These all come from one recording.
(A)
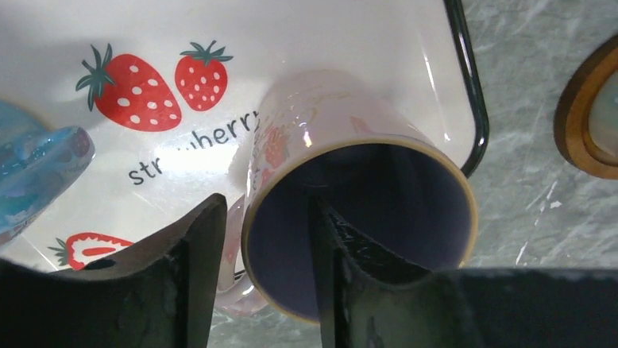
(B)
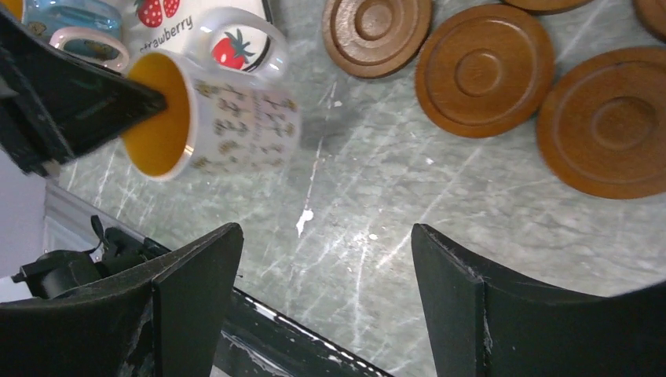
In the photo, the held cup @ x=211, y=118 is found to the left of the gripper.
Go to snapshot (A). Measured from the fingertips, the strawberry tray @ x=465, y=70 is 146mm away.
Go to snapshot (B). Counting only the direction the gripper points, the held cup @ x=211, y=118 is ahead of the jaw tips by 91mm.
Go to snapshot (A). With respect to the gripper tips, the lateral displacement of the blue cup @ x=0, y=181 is 112mm to the left.
